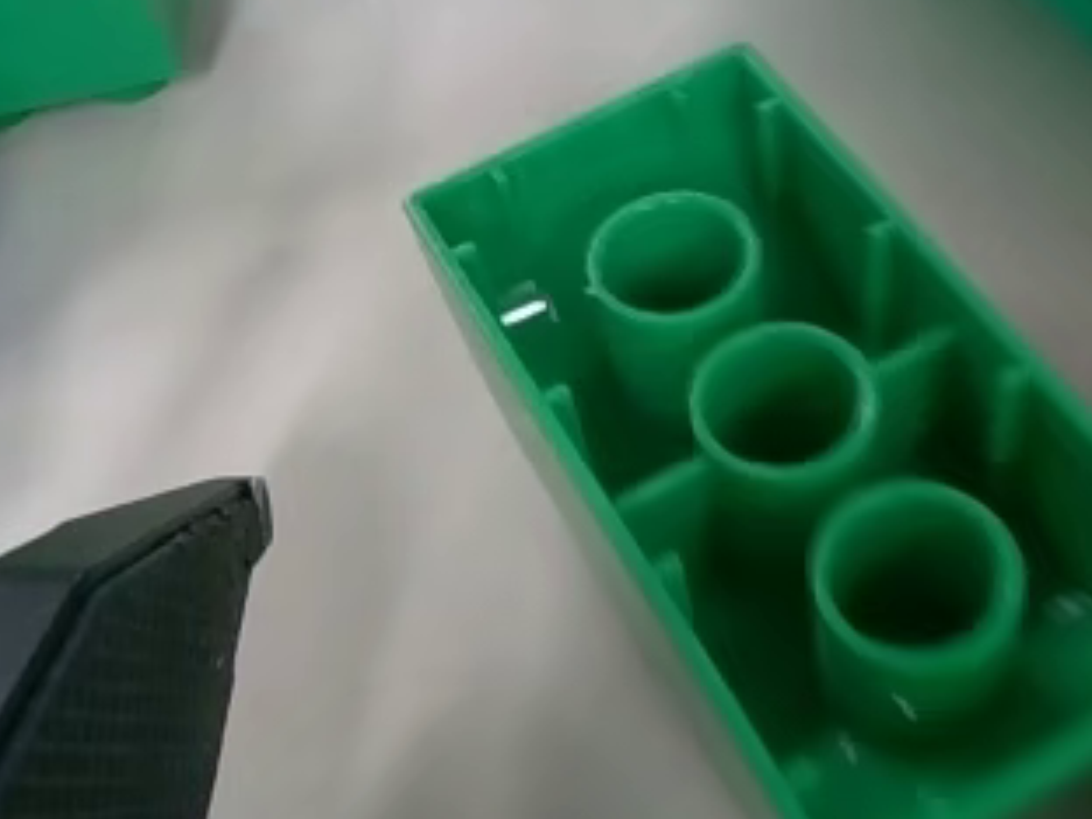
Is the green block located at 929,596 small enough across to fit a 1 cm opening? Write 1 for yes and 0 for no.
0
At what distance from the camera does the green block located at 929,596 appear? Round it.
9 cm
